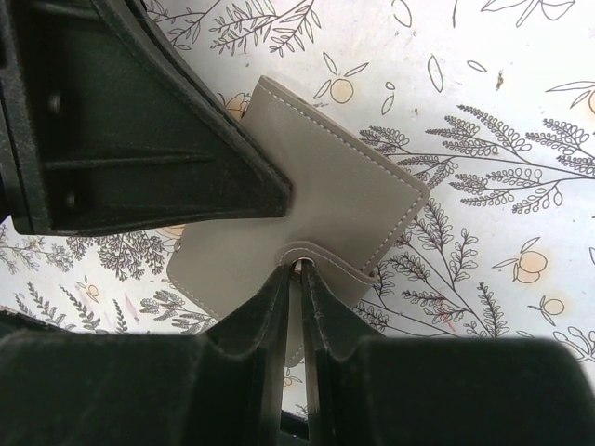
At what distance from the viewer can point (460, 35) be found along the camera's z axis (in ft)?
0.413

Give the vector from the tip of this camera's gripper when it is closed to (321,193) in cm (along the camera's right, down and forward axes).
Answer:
(1.1, -3.3, 0.0)

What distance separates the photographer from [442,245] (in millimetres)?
149

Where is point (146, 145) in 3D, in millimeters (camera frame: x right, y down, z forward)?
(-49, -26, 117)

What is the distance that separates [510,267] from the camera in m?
0.142

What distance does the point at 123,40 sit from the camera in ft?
0.317

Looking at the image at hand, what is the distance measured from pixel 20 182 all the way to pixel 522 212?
166 millimetres

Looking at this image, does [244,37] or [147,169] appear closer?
[147,169]

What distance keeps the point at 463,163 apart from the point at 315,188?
5.7cm

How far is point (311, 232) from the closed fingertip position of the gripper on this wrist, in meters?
0.020

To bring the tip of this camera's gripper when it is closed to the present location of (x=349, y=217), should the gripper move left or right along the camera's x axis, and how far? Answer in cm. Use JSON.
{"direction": "right", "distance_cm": 2.2}

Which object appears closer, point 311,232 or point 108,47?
point 108,47

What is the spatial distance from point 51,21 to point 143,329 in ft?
0.566

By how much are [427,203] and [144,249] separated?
148 millimetres

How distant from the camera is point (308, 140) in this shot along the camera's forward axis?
5.73 inches

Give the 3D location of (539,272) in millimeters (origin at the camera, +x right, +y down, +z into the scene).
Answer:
(94, 18, 140)

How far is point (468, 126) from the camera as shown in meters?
0.133

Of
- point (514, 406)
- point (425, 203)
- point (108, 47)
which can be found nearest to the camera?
point (514, 406)

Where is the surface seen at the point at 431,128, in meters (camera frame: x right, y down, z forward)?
(0.051, -0.037, 0.138)

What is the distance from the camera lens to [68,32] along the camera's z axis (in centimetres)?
9.5

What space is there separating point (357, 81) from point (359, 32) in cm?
1.7

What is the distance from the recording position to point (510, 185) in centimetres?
13.4

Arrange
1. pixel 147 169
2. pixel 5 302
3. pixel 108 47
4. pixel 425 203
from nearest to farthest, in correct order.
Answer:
pixel 108 47
pixel 147 169
pixel 425 203
pixel 5 302

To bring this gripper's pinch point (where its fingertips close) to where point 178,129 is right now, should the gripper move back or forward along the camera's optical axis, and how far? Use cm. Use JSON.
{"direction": "back", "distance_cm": 3.2}

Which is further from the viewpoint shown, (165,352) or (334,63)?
(334,63)

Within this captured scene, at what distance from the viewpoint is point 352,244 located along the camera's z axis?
152 mm

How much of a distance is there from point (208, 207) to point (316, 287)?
49 millimetres
